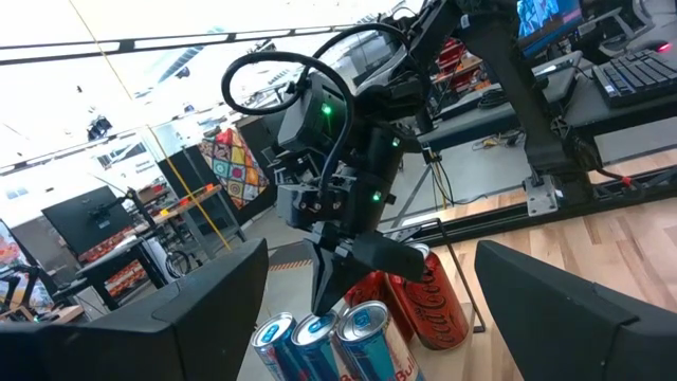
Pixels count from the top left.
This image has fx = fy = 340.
Please tell me the depth of pixel column 562, row 178 as seen from the camera.
A) 61 cm
B) 111 cm
C) 201 cm
D) 365 cm
=> A) 61 cm
Please tell me the depth of pixel column 71, row 140 as seen from the camera.
A) 251 cm
B) 87 cm
C) 147 cm
D) 427 cm
=> D) 427 cm
Please tell me the depth of pixel column 159, row 178 as seen from the camera.
A) 1508 cm
B) 852 cm
C) 271 cm
D) 481 cm
=> D) 481 cm
Please tell me the depth of pixel column 104, row 223 as seen from the camera.
A) 287 cm
B) 156 cm
=> A) 287 cm
